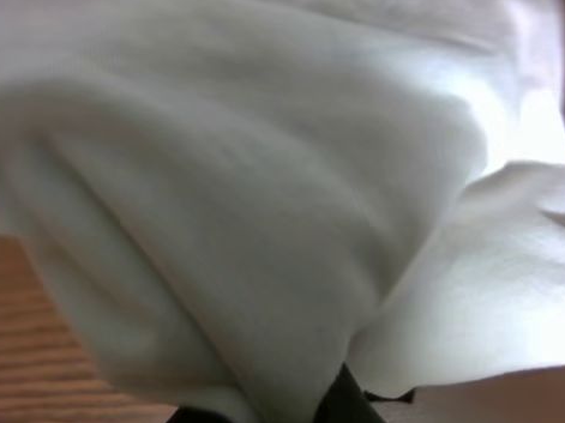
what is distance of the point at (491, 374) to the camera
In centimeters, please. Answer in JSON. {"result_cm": 23.1}
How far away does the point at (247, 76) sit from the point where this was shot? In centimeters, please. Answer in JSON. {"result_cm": 21.2}
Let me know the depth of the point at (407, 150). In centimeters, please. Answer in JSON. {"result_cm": 21.7}
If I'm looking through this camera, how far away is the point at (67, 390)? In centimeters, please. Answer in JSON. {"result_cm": 22.3}
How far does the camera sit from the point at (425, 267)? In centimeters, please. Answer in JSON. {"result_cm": 21.4}
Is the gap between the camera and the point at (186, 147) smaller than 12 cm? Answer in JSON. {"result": false}
